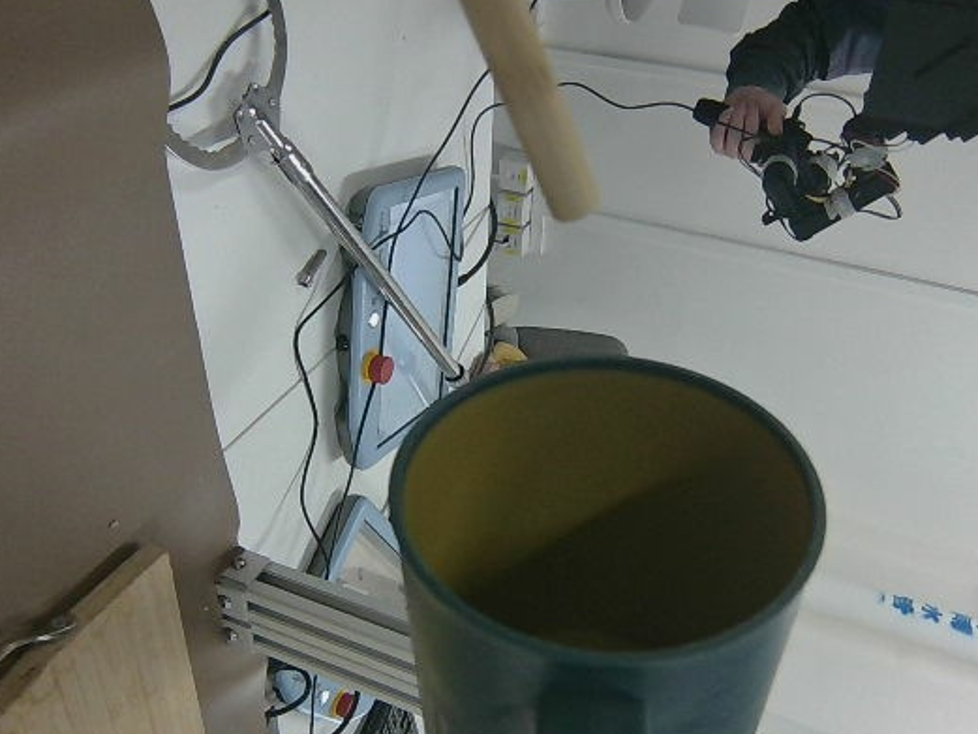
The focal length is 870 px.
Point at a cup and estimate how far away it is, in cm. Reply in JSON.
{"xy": [611, 520], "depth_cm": 19.4}
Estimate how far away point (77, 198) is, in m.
0.378
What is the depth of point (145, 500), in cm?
48.8
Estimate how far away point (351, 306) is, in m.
0.828
